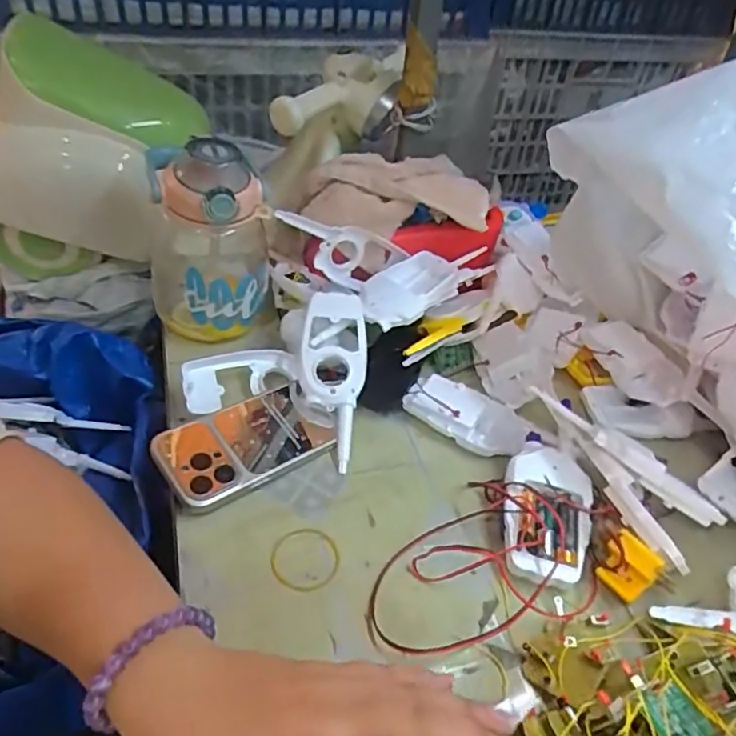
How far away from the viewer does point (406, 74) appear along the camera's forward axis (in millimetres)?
590

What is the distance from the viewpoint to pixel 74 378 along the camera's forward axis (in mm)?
562

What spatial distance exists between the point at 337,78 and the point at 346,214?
16.5 cm

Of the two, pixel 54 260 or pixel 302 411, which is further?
pixel 54 260

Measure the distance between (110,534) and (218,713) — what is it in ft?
0.428

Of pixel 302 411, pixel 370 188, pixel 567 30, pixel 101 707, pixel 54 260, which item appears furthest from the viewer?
pixel 567 30

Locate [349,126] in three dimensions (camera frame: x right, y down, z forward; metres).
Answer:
(-0.021, -0.277, 0.684)

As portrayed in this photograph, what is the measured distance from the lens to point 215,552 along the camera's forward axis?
0.419m

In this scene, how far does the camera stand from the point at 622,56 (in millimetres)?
1240

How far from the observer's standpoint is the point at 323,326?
536 mm

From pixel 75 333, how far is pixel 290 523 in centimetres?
27.8

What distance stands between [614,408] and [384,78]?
15.95 inches

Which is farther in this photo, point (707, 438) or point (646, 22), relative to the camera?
point (646, 22)

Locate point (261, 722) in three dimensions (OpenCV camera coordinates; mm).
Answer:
(-41, 135, 229)

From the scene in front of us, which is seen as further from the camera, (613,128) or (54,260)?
(54,260)

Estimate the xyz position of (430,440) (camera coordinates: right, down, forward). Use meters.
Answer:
(0.054, 0.063, 0.522)

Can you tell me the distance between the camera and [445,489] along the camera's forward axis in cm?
47.8

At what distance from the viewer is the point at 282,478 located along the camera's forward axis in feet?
1.559

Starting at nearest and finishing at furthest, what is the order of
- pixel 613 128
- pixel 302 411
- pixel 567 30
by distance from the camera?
pixel 613 128
pixel 302 411
pixel 567 30

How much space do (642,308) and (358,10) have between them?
2.152 feet

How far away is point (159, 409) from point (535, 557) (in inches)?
14.20

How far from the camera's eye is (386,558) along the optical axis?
0.429 metres

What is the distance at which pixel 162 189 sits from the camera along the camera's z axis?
50.6 cm
